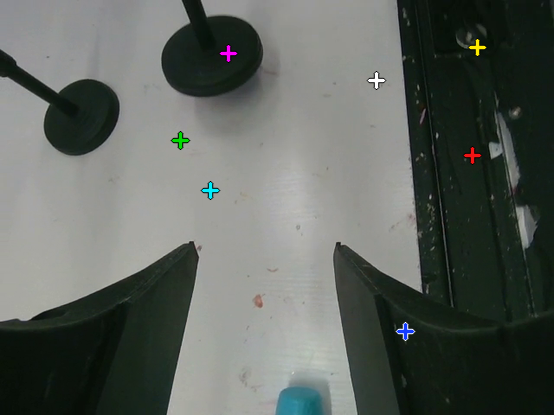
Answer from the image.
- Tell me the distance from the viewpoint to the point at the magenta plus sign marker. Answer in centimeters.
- approximately 34 cm
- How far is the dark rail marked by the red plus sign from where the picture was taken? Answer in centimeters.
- approximately 34 cm
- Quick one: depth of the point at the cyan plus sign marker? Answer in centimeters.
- approximately 39 cm
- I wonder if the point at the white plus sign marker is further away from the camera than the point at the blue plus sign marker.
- yes
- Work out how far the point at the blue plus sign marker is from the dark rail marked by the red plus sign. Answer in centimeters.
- approximately 33 cm
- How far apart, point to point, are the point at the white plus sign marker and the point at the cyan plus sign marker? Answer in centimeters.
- approximately 23 cm
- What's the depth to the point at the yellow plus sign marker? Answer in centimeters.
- approximately 36 cm
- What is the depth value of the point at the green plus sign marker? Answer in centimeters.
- approximately 42 cm
